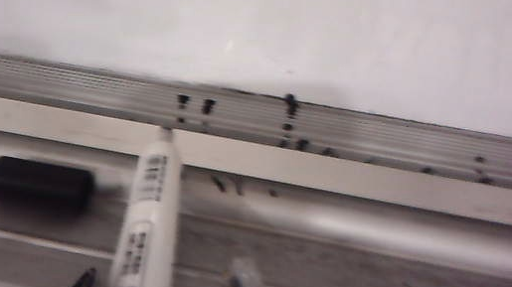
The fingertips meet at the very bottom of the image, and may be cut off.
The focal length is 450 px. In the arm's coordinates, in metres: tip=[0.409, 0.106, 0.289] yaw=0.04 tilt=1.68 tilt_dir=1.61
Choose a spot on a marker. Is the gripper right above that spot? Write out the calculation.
Marker: at (143, 255)
Spot straight below the gripper: (158, 285)
Gap right in the picture ≈ -0.004 m
Gap up in the picture ≈ 0.005 m
Picture right, in the arm's axes = (cos(yaw), sin(yaw)) = (cos(0.04), sin(0.04)) = (0.999, 0.040)
Picture up, in the arm's axes = (-sin(yaw), cos(yaw)) = (-0.040, 0.999)
Move = gap right × picture right + gap up × picture up = -0.004 × (0.999, 0.040) + 0.005 × (-0.040, 0.999) = (-0.004, 0.005) m
Target = tip + move = (0.409, 0.106) + (-0.004, 0.005) = (0.405, 0.111) m
Length of the move = √((-0.004)² + 0.005²) = 0.006 m
Lined up (within 0.02 m)? 0.006 < 0.02, so yes
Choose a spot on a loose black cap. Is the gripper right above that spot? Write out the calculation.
Loose black cap: at (40, 181)
Spot straight below the gripper: (158, 285)
Gap right in the picture ≈ -0.045 m
Gap up in the picture ≈ 0.055 m
Picture right, in the arm's axes = (cos(yaw), sin(yaw)) = (cos(0.04), sin(0.04)) = (0.999, 0.040)
Picture up, in the arm's axes = (-sin(yaw), cos(yaw)) = (-0.040, 0.999)
Move = gap right × picture right + gap up × picture up = -0.045 × (0.999, 0.040) + 0.055 × (-0.040, 0.999) = (-0.047, 0.053) m
Target = tip + move = (0.409, 0.106) + (-0.047, 0.053) = (0.362, 0.159) m
Length of the move = √((-0.047)² + 0.053²) = 0.071 m
Lined up (within 0.02 m)? 0.071 ≥ 0.02, so no
